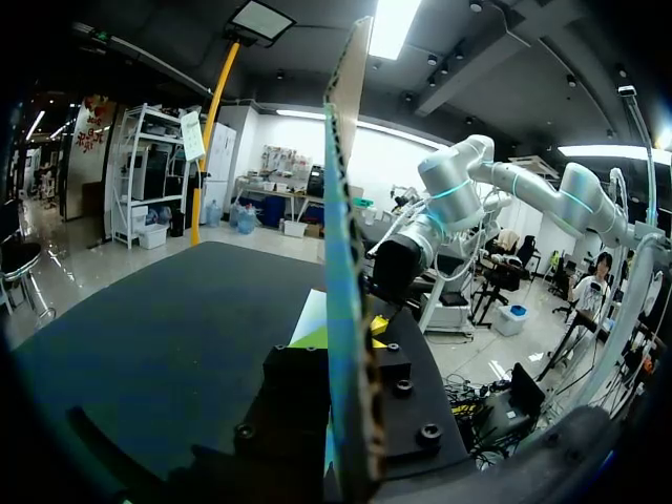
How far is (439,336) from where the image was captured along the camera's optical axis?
1.692m

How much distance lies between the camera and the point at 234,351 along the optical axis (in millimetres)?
277

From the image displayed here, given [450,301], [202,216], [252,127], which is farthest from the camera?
[252,127]

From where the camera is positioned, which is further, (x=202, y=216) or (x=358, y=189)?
(x=358, y=189)

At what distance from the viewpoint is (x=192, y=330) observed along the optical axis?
285mm

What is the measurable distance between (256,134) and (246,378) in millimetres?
5413

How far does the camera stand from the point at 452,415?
214mm

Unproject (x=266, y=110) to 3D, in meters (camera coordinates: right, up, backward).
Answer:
(-1.695, 3.209, -4.349)

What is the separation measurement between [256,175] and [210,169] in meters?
1.206

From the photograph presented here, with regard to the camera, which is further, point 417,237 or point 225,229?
point 225,229

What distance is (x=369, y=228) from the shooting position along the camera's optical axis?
66.73 inches

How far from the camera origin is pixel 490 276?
224.0 cm

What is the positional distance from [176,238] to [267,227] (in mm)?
1932

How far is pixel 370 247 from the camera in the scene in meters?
1.301

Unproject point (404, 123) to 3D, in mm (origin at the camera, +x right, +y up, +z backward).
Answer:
(1388, 2557, -3959)

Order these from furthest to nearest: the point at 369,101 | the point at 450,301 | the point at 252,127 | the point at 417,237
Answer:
the point at 252,127 → the point at 369,101 → the point at 450,301 → the point at 417,237

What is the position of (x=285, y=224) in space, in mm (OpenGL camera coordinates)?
(-988, 416, -4063)

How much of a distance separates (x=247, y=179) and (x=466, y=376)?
4792mm

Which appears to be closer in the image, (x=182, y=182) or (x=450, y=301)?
(x=450, y=301)

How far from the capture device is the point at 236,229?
3726 mm

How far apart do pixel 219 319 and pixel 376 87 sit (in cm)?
477.7

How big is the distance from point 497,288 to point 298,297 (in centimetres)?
262.2

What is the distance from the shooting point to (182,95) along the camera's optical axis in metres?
2.819
